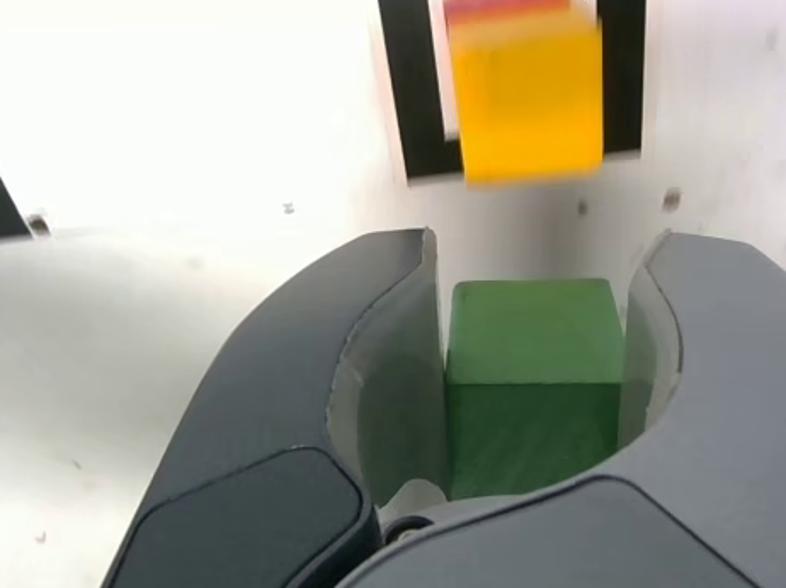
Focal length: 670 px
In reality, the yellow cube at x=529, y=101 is 4 centimetres wide.
